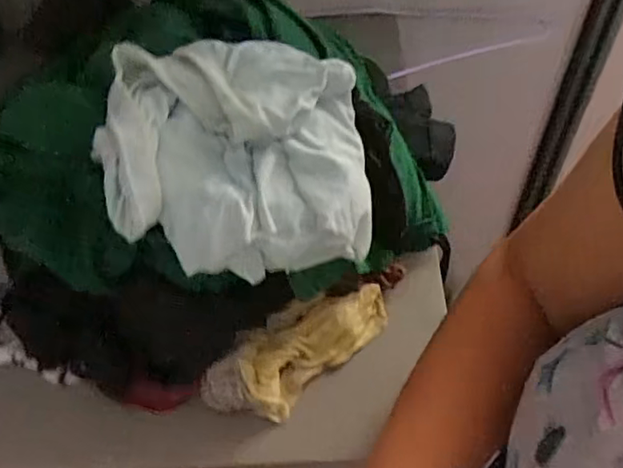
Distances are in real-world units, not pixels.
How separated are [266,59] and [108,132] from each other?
103 mm

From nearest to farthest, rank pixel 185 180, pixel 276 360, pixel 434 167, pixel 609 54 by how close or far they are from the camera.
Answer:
pixel 185 180
pixel 276 360
pixel 434 167
pixel 609 54

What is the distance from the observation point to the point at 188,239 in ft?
1.110

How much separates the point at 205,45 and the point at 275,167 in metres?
0.091

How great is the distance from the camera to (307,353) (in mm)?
423

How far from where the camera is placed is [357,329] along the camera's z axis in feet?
1.418

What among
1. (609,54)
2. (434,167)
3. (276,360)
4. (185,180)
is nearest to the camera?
(185,180)

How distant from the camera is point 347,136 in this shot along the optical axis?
1.244ft

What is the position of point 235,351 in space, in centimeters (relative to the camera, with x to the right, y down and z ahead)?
(-5.1, 7.9, 40.4)

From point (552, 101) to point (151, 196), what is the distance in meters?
0.569

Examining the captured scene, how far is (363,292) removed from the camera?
43.6 cm

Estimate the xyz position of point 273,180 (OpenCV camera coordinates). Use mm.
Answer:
(-22, -31, 346)

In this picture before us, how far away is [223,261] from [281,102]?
0.097 m

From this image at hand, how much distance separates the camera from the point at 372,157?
0.422m

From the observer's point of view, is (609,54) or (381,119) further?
(609,54)

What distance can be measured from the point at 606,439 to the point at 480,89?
52.7 centimetres

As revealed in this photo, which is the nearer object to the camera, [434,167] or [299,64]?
[299,64]

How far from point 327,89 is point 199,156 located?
0.089m

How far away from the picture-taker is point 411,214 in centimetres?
45.2

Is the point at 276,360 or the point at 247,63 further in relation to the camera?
the point at 276,360

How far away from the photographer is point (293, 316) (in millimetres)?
420

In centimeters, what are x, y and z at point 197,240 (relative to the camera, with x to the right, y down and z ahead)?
(-6.5, 0.4, 33.9)

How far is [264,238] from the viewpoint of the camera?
0.337m
